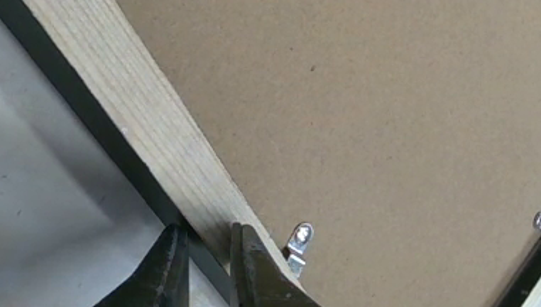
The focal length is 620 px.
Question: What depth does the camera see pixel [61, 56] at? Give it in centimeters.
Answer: About 11.5 centimeters

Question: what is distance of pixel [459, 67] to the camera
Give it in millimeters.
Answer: About 220 millimeters

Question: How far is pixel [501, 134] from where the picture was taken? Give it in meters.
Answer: About 0.250 meters

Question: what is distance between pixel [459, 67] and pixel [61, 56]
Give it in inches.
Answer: About 5.9 inches

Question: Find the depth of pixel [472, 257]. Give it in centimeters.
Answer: About 25.7 centimeters

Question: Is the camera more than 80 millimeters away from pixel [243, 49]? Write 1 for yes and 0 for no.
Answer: 1

